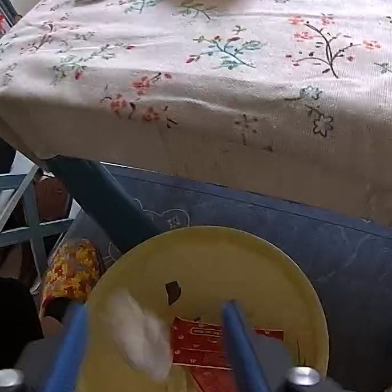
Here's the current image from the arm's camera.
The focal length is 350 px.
The yellow bin at (x=270, y=277) has a depth from the camera of 30 centimetres.
The scene depth at point (x=169, y=262) is 35 centimetres.
Of point (x=320, y=117) and the white tissue at (x=141, y=342), the more distant from the viewpoint is the white tissue at (x=141, y=342).
Measured from the camera, point (x=333, y=16) is 17 centimetres away.
The camera sees point (x=82, y=160) at a depth of 35 centimetres.
